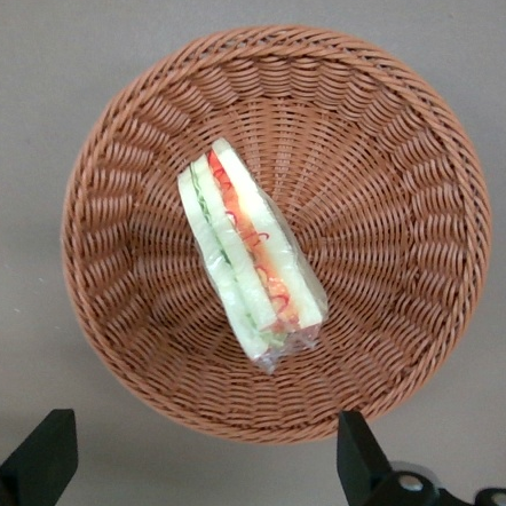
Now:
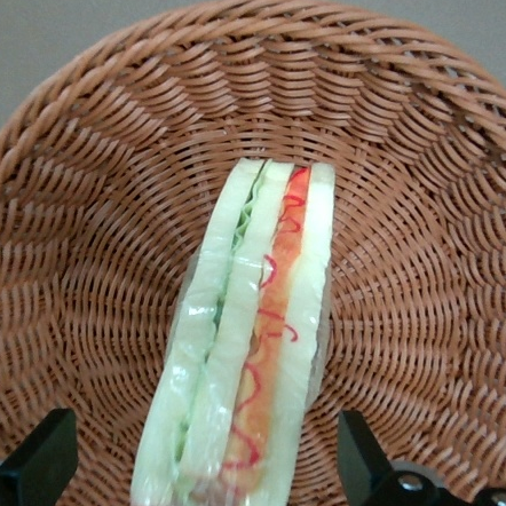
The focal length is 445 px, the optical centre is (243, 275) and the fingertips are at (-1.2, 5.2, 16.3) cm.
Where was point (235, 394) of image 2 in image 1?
[260, 283]
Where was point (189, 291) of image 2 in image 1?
[204, 258]
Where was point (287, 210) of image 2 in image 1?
[219, 180]
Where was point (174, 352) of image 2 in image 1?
[219, 288]
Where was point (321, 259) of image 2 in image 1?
[251, 190]
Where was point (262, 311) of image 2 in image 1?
[244, 238]
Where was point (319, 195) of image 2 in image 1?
[227, 158]
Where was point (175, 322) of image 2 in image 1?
[209, 275]
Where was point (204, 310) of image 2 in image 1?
[218, 261]
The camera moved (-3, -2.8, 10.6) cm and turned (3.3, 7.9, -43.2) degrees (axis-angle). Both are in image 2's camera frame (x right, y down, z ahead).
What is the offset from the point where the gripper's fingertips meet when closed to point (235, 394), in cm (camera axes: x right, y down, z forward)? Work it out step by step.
In image 1: (260, 283)
Lens distortion: small
With the camera's turn undone = (260, 283) rotated by (-3.3, -7.9, 43.2) degrees = (185, 294)
Shift in y = 294 - 394 = -100 px
Pixels from centre = 294 - 275 = 19 px
Depth = (focal length * move down - pixels from centre * move ahead) / shift = (445 * (-2.8) - 19 * 10.6) / (-100) = (-1246 - 201.4) / (-100) = -1447.4 / (-100) = 14.5 cm
Right of the camera = (x - centre x) * depth / focal length = (235 - 243) * 14.5 / 445 = -0.3 cm
Down from the camera = (y - centre y) * depth / focal length = (394 - 275) * 14.5 / 445 = 3.9 cm
From the fingertips = (right, down, depth) - fingertips = (-0.3, 3.9, 14.5) - (-1.2, 5.2, 16.3) = (0.9, -1.3, -1.8) cm
Between the fingers? maybe
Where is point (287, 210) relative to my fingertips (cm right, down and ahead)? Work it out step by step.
In image 1: (219, 180)
Lens distortion: small
With the camera's turn undone = (219, 180) rotated by (-3.3, -7.9, 43.2) degrees = (226, 191)
Shift in x = 226 - 287 = -61 px
Pixels from centre = 226 - 243 = -17 px
Depth = (focal length * move right - pixels from centre * move ahead) / shift = (445 * (-3) - (-17) * 10.6) / (-61) = (-1335 - (-180.2)) / (-61) = -1154.8 / (-61) = 18.9 cm
Right of the camera = (x - centre x) * depth / focal length = (287 - 243) * 18.9 / 445 = 1.9 cm
Down from the camera = (y - centre y) * depth / focal length = (210 - 275) * 18.9 / 445 = -2.8 cm
From the fingertips = (right, down, depth) - fingertips = (1.9, -2.8, 18.9) - (-1.2, 5.2, 16.3) = (3.1, -8.0, 2.6) cm
Between the fingers? no
